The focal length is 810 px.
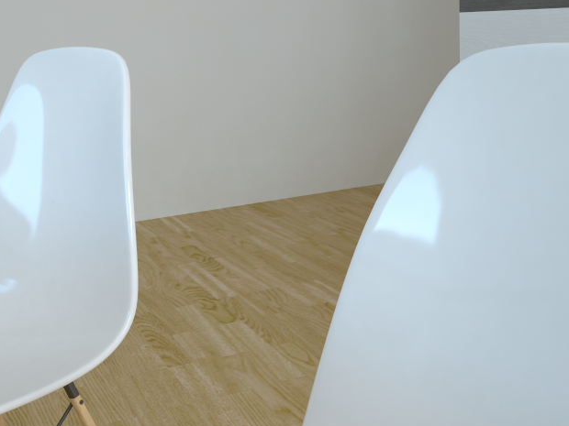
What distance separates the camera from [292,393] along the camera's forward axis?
6.73 feet

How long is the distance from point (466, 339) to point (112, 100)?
0.76 metres

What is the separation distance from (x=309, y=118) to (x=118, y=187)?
301 cm

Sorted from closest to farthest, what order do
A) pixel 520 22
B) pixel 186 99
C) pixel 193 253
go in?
1. pixel 520 22
2. pixel 193 253
3. pixel 186 99

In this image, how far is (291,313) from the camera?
2585 mm

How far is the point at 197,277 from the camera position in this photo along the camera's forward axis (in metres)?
2.99

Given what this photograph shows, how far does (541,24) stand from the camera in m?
1.54

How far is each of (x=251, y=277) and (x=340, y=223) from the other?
0.78 meters

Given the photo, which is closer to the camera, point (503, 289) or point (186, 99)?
point (503, 289)

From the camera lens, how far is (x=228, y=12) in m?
3.85

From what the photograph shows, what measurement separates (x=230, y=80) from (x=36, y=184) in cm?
266

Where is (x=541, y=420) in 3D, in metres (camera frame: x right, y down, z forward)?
(0.17, 0.14, 0.56)

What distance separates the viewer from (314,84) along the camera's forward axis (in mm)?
4118

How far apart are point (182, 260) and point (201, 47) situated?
45.8 inches

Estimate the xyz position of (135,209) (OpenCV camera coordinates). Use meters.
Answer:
(-0.71, -0.02, 3.85)

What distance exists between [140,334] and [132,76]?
1.62 meters

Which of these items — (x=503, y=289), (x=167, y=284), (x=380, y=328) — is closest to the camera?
(x=503, y=289)

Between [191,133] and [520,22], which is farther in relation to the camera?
[191,133]

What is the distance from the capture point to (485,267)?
625 mm

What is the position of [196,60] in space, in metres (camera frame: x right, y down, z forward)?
(-0.42, -0.73, 3.83)

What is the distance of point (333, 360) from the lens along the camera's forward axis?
754mm

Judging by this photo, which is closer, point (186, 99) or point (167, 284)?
point (167, 284)

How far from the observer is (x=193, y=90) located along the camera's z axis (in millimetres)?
3855
